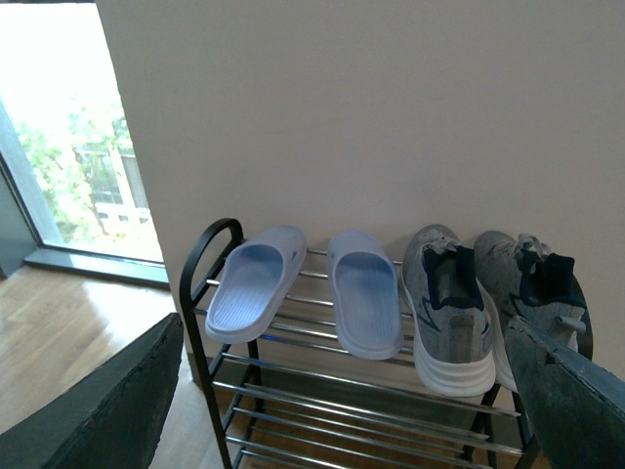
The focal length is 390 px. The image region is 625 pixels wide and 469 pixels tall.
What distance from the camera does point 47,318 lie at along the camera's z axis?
127.1 cm

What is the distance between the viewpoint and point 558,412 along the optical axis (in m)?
0.081

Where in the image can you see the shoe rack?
(293, 392)

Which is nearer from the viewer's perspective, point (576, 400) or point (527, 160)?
point (576, 400)

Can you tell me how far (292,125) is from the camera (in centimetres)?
57.0

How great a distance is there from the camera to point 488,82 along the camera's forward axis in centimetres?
48.3

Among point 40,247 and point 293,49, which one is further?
point 40,247

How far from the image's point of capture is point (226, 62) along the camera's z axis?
54.2cm

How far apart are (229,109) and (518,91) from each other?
0.392m

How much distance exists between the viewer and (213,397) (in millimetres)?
635

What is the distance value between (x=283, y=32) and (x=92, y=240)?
4.452 feet

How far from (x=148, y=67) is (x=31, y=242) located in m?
1.309

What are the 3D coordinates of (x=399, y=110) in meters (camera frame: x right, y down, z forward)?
(0.118, -0.173, 0.525)

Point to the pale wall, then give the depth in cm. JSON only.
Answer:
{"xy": [391, 107], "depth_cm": 52.6}

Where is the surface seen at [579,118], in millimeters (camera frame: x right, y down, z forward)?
(334, -150, 481)

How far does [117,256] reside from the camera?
5.003ft

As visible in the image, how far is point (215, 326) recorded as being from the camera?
0.459m

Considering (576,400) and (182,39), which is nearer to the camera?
(576,400)

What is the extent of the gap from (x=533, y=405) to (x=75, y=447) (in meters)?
0.092
